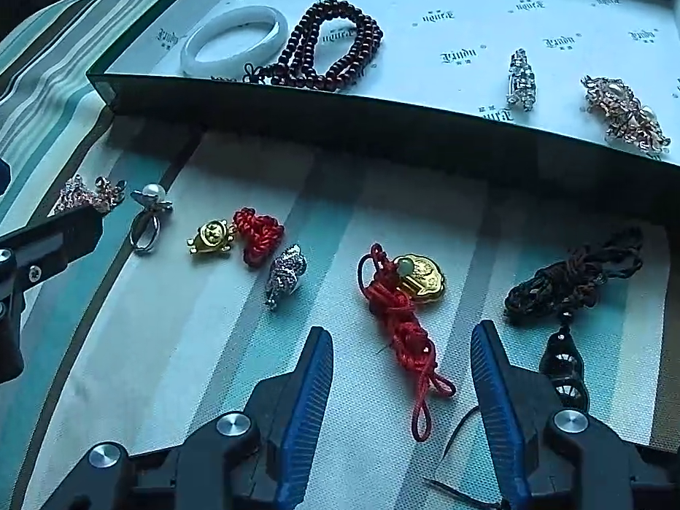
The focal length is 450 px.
Question: To check whether a tray fits between them, you run a ruler from the black bell-shaped charm @ (561, 362) toward the gold charm @ (423, 280). Which way in the picture does it point, left or right?
Answer: left

Question: Which way should the wrist shift in the image, left or right, to go from hovering above the black bell-shaped charm @ (561, 362) to hovering above the gold charm @ (423, 280)?
Answer: left

Question: Suppose the image is mirrored top-to-bottom; is the gold charm @ (423, 280) then positioned higher in it than the black bell-shaped charm @ (561, 362)?
Answer: no

